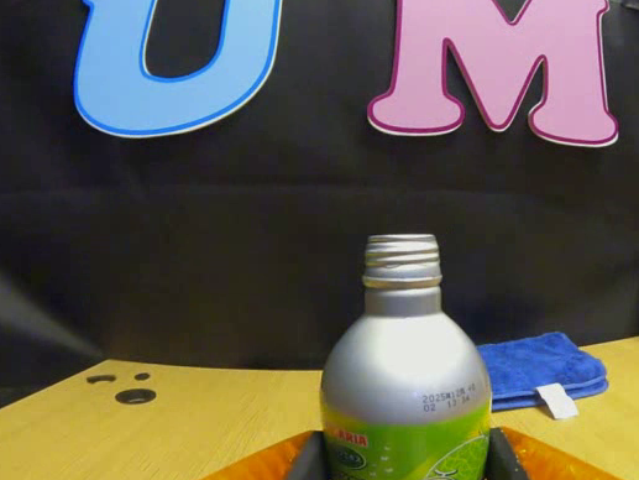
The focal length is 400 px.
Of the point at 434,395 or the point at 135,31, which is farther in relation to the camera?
the point at 135,31

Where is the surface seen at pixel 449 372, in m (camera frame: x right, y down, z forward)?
(0.034, 0.041, 0.098)

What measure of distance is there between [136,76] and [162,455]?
1.471ft

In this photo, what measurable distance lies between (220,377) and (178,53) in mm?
447

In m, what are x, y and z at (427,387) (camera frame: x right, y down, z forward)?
(0.027, 0.044, 0.095)

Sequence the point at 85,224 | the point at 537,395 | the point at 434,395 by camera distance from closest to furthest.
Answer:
the point at 434,395 → the point at 537,395 → the point at 85,224

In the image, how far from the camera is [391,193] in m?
0.433

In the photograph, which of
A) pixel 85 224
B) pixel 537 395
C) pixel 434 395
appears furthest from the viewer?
pixel 85 224

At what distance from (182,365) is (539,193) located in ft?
1.750

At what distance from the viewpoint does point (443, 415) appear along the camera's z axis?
92 millimetres

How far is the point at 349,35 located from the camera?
395 mm

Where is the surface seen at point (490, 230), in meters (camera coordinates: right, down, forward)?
(0.202, -0.014, 0.439)

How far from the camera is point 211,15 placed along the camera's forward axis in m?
0.394

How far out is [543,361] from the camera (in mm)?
380

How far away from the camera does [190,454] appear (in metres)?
0.285

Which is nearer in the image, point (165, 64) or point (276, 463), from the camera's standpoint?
point (276, 463)

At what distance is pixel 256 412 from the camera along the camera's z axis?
373mm

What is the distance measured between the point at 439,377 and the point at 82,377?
0.545m

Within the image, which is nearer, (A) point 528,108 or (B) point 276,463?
(B) point 276,463

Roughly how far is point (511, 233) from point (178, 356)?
0.469m

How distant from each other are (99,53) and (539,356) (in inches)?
27.55

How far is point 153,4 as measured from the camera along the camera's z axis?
39.4 cm

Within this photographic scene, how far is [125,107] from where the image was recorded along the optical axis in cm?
40.9
